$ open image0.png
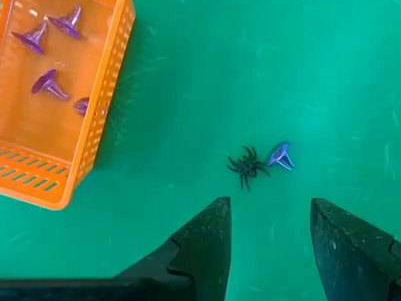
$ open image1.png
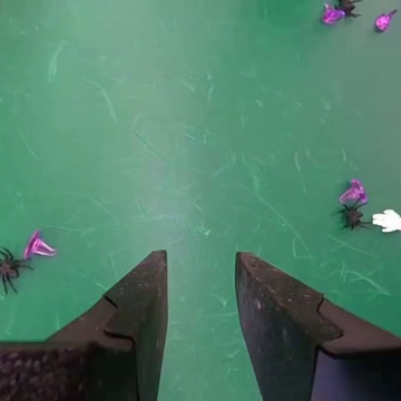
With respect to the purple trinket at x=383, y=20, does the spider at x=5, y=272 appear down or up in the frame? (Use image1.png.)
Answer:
down
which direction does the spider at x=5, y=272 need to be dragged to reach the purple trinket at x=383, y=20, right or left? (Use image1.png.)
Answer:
right
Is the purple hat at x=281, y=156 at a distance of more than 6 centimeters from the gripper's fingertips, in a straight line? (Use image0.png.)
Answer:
yes
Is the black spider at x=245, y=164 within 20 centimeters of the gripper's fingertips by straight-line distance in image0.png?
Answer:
yes
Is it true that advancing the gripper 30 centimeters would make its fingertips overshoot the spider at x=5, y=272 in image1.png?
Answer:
yes
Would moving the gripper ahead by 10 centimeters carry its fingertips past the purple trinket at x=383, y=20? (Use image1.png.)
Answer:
no
